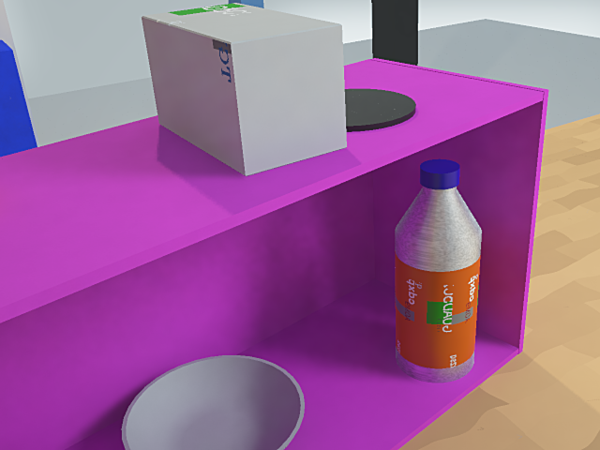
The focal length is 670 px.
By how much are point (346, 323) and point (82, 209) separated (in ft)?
1.136

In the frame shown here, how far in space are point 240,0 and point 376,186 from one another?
3.923 feet

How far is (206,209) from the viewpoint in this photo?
333mm

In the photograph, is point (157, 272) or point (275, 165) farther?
point (157, 272)

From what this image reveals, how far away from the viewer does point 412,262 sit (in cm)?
51.0

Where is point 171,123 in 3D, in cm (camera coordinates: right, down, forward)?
(-8.5, -6.7, 44.3)

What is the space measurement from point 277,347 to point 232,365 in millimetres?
67

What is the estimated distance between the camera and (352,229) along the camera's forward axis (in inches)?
25.87

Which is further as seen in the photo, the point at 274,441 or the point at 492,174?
the point at 492,174

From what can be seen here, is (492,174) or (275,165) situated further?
(492,174)

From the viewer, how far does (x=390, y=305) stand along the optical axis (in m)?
0.658

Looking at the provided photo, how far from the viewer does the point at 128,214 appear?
334mm

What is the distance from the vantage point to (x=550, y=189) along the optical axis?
0.892 metres

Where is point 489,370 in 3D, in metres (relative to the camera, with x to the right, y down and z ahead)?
(0.161, 0.124, 0.558)

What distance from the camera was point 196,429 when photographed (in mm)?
517

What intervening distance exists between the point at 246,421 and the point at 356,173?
0.245 m

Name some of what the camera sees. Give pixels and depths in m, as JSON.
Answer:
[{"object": "bottle", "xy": [437, 278], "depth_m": 0.505}, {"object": "box", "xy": [248, 83], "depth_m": 0.348}]

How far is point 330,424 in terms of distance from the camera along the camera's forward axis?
51.7 cm
